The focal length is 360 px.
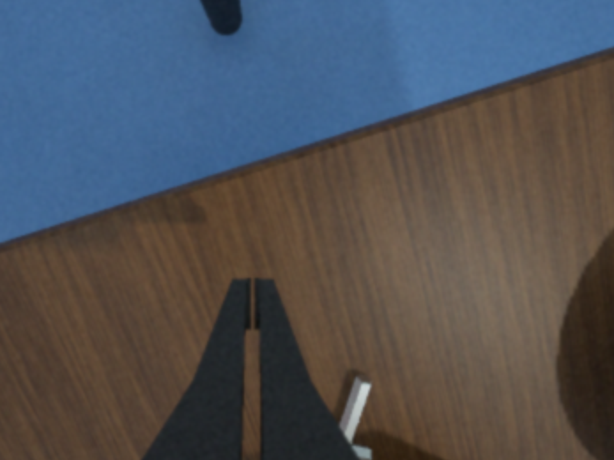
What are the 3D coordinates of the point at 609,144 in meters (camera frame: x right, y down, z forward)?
(0.112, -0.034, 0.153)

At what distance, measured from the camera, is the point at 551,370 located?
0.179m

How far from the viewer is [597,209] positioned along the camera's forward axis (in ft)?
0.524

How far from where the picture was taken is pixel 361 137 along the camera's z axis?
13.9 centimetres

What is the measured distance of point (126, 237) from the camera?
0.135m

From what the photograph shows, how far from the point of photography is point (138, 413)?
15.8 centimetres

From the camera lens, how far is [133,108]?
0.934 m

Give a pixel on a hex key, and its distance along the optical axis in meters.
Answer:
[353,414], 0.164 meters

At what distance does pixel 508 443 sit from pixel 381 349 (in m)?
0.078

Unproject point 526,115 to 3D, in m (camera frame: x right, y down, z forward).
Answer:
(0.080, -0.043, 0.145)

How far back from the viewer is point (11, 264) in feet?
0.431

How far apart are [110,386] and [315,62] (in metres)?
0.988

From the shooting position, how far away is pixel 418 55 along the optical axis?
1.014 metres
